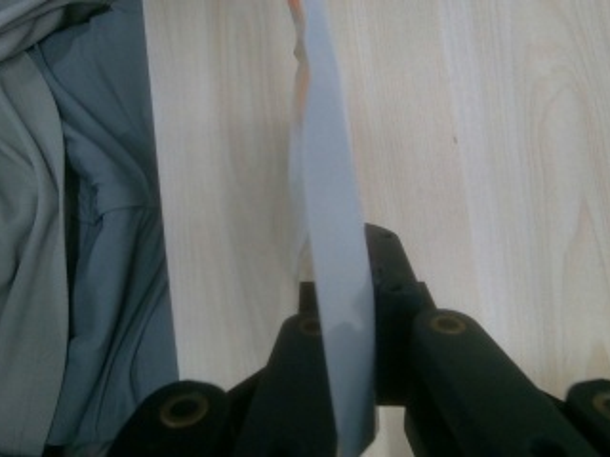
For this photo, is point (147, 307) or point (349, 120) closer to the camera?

point (349, 120)

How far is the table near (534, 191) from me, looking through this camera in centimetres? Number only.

24.6

